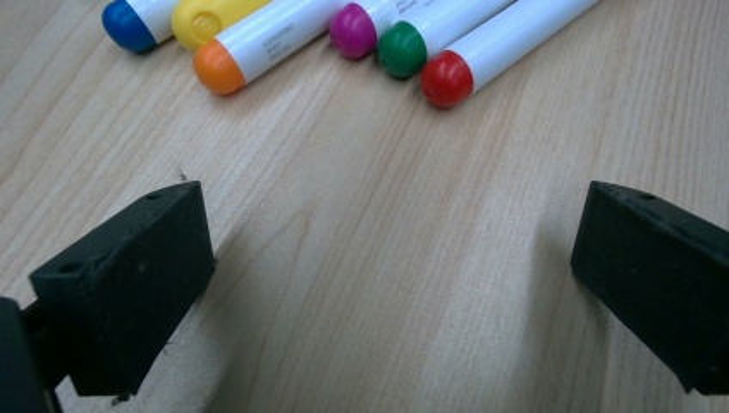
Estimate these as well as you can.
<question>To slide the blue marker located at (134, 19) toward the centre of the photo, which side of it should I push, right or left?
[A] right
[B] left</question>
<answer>[B]</answer>
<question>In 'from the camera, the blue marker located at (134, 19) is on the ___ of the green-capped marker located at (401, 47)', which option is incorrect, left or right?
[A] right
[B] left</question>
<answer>[A]</answer>
